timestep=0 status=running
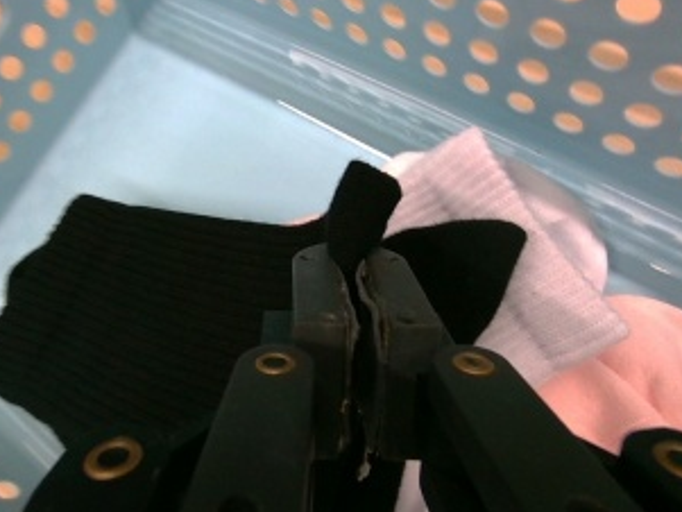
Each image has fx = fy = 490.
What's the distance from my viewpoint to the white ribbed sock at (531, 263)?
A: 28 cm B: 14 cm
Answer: B
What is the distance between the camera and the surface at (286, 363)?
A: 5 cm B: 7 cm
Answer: B
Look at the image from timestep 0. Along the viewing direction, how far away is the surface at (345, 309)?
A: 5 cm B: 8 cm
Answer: B
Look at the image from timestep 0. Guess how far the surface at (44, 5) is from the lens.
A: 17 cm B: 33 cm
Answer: A
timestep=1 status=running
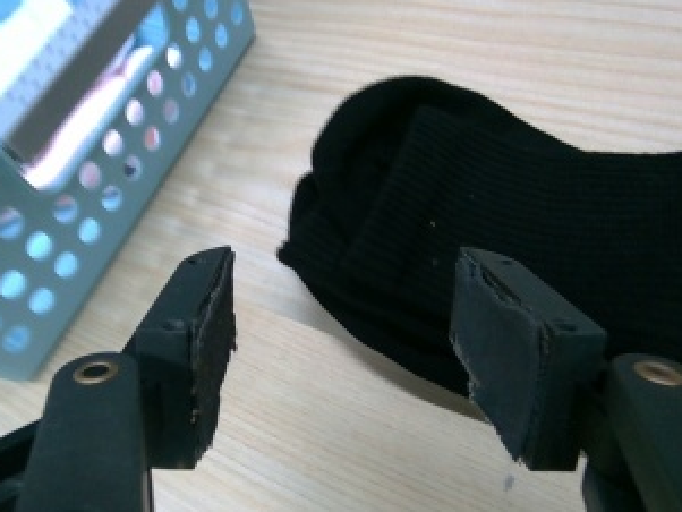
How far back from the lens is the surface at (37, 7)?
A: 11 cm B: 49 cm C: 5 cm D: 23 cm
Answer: D
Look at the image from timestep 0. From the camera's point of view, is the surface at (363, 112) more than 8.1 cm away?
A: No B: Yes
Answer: B
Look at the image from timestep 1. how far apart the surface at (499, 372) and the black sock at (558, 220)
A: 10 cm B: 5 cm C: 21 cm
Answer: A
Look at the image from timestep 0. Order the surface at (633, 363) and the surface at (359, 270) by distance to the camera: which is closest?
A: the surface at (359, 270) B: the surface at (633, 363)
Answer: A
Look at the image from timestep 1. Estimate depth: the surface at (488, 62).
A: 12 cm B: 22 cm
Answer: B
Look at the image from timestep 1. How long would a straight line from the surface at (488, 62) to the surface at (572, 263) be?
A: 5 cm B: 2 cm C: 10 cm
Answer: C
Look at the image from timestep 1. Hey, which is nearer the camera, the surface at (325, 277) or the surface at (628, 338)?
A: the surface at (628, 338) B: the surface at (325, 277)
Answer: A
